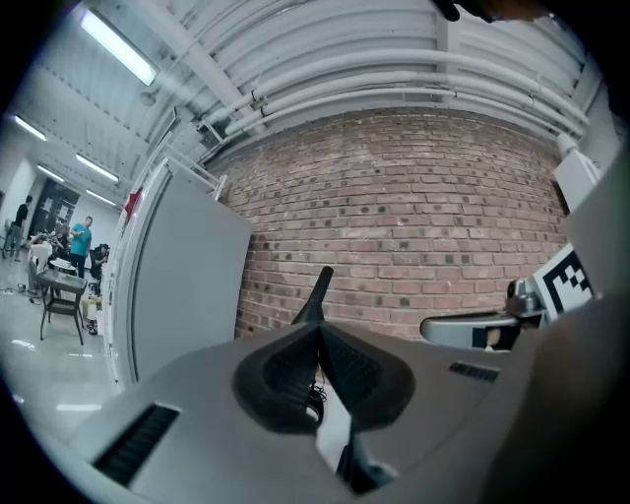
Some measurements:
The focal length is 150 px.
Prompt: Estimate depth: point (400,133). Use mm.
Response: Roughly 722 millimeters from the viewpoint.

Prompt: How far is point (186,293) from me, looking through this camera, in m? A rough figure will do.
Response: Maybe 0.46 meters.

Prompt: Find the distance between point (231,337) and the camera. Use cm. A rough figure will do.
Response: 64 centimeters or so.

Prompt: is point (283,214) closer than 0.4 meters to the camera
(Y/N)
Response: N

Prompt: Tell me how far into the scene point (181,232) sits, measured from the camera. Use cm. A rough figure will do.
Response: I'd estimate 44 centimeters.

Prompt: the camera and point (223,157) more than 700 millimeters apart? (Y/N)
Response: Y

